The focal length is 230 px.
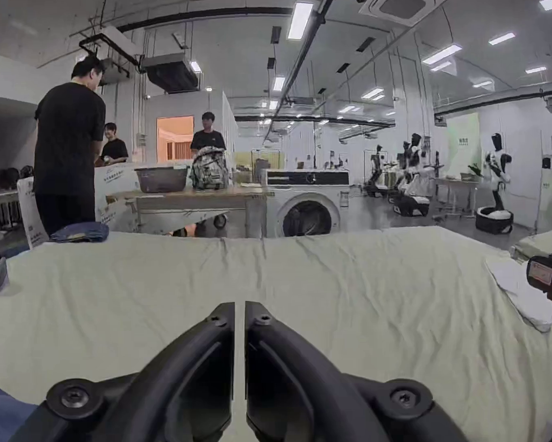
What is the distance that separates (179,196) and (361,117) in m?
8.118

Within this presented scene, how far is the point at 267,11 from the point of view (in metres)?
2.893

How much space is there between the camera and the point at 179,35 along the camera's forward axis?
4.796 metres

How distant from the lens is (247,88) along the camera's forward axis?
7.184 m

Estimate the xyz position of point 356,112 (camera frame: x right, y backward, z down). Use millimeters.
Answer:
(3038, -7471, -3810)

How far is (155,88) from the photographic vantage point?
17.669 feet

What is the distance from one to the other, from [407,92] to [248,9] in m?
5.033

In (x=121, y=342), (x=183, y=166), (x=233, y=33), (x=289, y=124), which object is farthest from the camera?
(x=289, y=124)

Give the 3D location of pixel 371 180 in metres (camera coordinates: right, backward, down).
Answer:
(2.928, -6.599, -1.146)

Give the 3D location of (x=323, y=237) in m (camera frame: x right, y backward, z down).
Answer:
(0.209, -1.001, 0.072)

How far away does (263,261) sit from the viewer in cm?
74.2

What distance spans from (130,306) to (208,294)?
0.189 m

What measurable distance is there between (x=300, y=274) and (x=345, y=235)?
0.425 m

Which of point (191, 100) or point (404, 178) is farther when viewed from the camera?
point (191, 100)

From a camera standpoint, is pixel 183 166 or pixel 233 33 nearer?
pixel 183 166

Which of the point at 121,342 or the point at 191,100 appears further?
the point at 191,100

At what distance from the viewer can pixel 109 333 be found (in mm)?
326

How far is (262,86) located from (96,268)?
8.268 meters

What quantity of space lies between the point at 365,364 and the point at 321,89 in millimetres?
8939

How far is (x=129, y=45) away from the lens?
9.472 feet

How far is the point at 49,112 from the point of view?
0.768 meters

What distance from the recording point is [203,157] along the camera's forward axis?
4.612ft

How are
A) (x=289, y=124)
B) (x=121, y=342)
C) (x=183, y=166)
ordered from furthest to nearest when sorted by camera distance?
1. (x=289, y=124)
2. (x=183, y=166)
3. (x=121, y=342)
